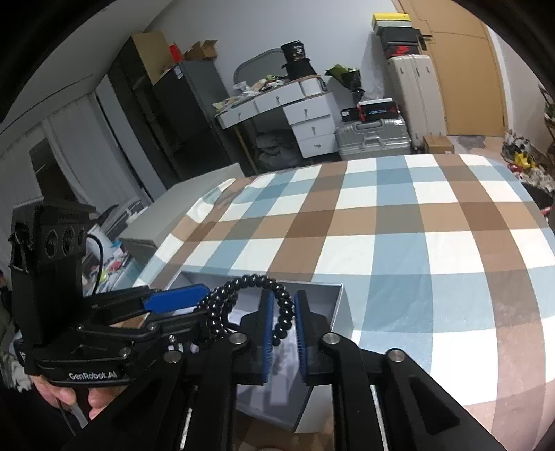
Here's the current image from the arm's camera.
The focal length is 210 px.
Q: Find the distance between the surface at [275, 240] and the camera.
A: About 31.4 centimeters
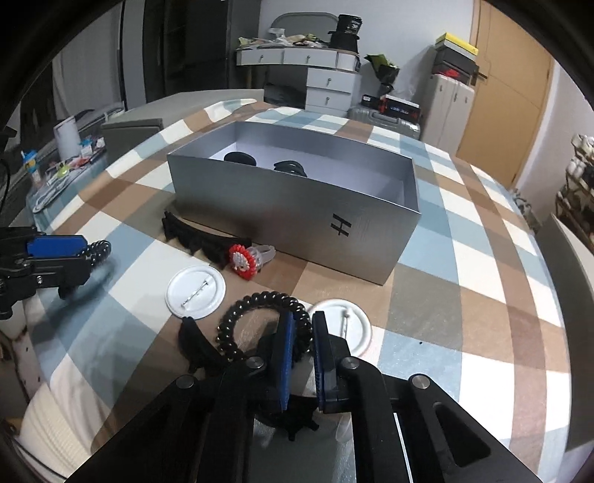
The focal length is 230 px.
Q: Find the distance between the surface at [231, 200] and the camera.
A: About 15.1 centimeters
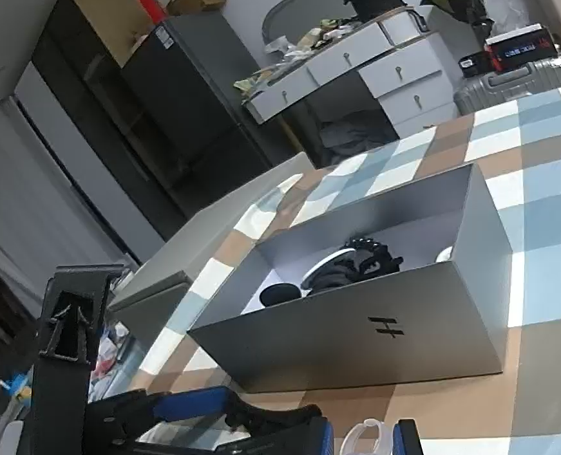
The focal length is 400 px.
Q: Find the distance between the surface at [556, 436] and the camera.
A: About 10.3 centimeters
